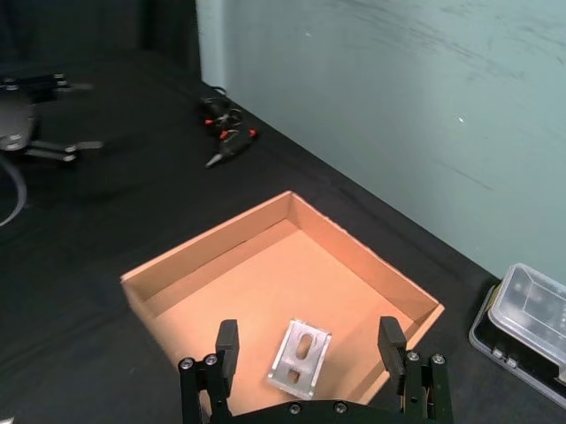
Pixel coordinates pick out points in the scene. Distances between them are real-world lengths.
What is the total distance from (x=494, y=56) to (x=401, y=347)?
579mm

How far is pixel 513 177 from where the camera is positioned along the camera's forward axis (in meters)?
0.594

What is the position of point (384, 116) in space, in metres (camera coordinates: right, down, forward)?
(0.215, -0.204, 0.734)

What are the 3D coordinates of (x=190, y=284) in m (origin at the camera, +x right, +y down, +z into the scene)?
(-0.089, 0.070, 0.336)

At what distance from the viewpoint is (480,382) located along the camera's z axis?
12.07 inches

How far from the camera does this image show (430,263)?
40.5 centimetres

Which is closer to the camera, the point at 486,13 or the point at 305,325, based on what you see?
the point at 305,325

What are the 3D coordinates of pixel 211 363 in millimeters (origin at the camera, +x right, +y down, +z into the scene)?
(-27, 59, 135)

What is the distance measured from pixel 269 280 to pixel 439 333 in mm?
175

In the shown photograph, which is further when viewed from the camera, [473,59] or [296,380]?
[473,59]

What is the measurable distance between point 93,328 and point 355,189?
0.351m

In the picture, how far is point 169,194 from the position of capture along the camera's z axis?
0.430 meters

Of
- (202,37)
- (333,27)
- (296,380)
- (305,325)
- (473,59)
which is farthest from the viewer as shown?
(202,37)

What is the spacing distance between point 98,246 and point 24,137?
4.76 inches

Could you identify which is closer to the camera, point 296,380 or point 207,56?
point 296,380

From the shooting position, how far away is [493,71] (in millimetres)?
555

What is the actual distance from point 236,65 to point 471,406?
1.006 metres

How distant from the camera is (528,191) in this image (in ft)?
1.916

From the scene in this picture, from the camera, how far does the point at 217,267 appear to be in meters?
0.356

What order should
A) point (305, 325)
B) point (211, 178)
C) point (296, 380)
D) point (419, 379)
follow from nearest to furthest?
point (419, 379)
point (296, 380)
point (305, 325)
point (211, 178)

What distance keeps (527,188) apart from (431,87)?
243 mm

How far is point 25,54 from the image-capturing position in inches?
28.08

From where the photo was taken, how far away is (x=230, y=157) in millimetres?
504
